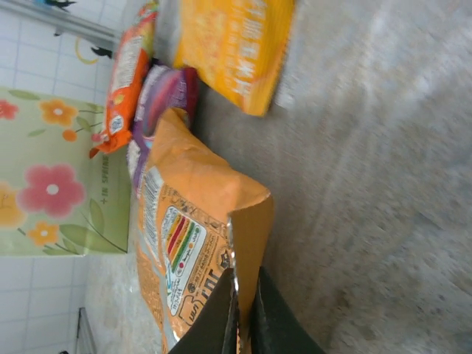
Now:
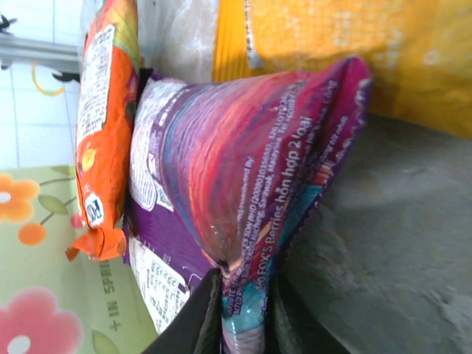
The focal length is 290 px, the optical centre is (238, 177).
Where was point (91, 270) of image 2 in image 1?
[97, 167]
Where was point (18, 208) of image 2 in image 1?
[64, 119]
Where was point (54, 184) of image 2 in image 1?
[86, 113]
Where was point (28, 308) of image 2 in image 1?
[60, 173]
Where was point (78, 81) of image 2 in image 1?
[110, 57]
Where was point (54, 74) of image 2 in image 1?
[92, 48]
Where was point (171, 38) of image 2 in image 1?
[168, 44]
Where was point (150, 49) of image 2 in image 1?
[158, 47]
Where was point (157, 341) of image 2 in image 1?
on the gripper
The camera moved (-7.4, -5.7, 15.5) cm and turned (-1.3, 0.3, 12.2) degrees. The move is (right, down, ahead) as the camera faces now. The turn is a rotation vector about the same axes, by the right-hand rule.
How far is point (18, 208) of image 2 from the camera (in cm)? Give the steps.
In image 1: (64, 119)
Lens distortion: small
Corrected for the turn = (64, 119) rotated by (1.3, -0.3, -12.2) degrees = (52, 151)
Disparity in y = 151 - 208 = -57 px
Pixels from centre = 151 - 177 = -26 px
Depth = (focal length × move down - pixels from centre × move ahead) / disparity = (290 × (-5.7) - (-26) × 15.5) / (-57) = (-1653 - (-403)) / (-57) = -1250 / (-57) = 21.9 cm
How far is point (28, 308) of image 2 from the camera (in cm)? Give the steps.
In image 1: (60, 173)
Lens distortion: small
Corrected for the turn = (60, 173) rotated by (1.3, -0.3, -12.2) degrees = (61, 204)
Disparity in y = 204 - 308 = -104 px
Pixels from centre = 204 - 177 = 27 px
Depth = (focal length × move down - pixels from centre × move ahead) / disparity = (290 × (-5.7) - 27 × 15.5) / (-104) = (-1653 - 418.5) / (-104) = -2071.5 / (-104) = 19.9 cm
